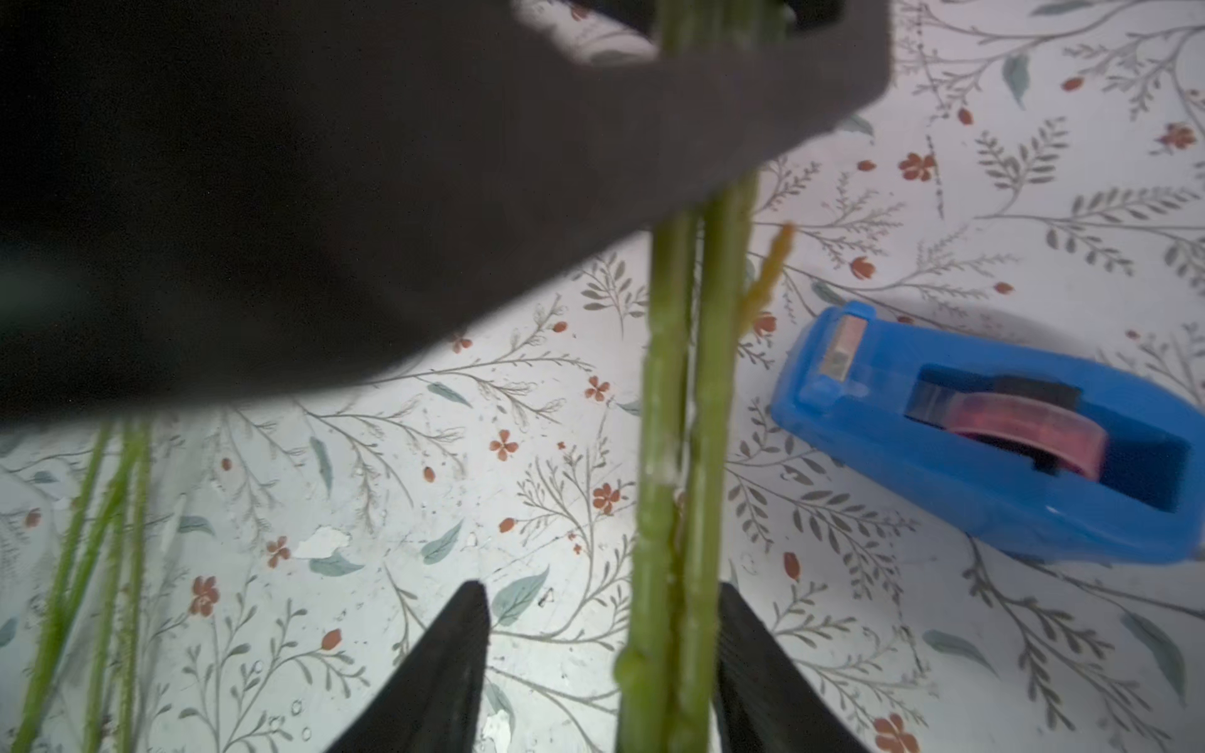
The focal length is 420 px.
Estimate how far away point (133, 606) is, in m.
0.22
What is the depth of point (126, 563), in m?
0.23
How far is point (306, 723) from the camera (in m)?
0.20
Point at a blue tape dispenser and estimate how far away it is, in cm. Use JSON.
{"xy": [1035, 445], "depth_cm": 12.7}
